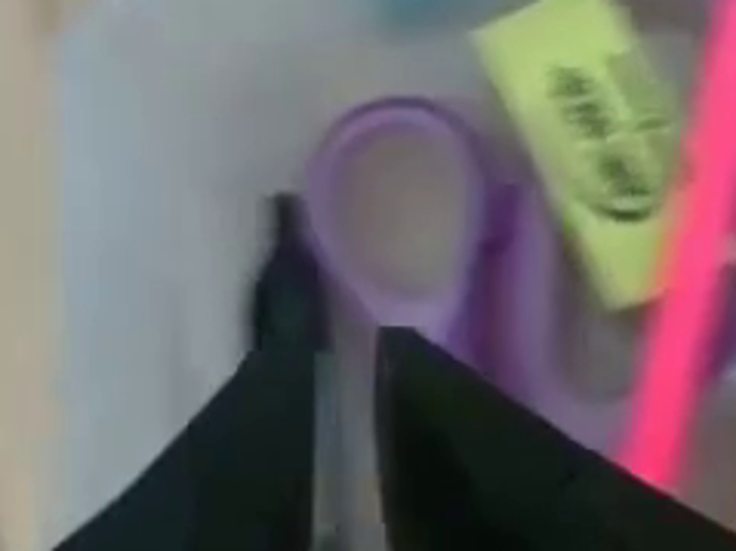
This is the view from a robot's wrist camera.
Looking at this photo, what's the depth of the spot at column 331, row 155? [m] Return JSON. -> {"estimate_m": 0.176}
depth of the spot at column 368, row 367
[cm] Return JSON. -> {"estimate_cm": 16.8}
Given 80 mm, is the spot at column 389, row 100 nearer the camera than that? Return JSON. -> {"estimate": false}
